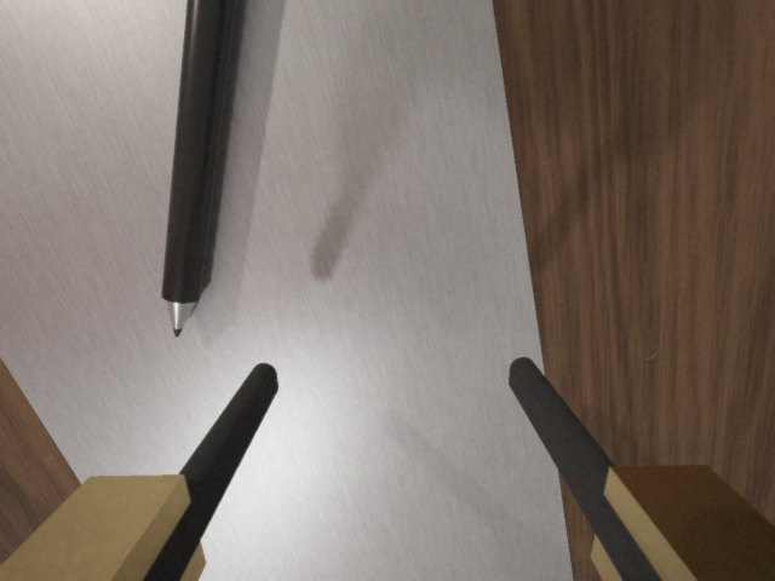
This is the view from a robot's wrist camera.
> Using the camera on my hand, how far up or down is the marker from where I point? (Unit: cm) Number only. Count up as positive.
+7.6
> In gripper coordinates, how is the surface at 702,462 offset from the fingertips? (Unit: cm) Number only. Use signs: + is right and up and forward.
[+16.0, -7.3, +3.6]
> The marker sideways from the fingers: how far? (Unit: cm) Number only. Use signs: + is right.
-7.0
> Horizontal and vertical move so the jaws point at the surface at 369,155? (Unit: cm) Number only. Positive means right and up.
[-0.9, +7.5]
> Distance of the surface at 267,137 from the gripper fingertips? (Unit: cm) Number only.
10.2
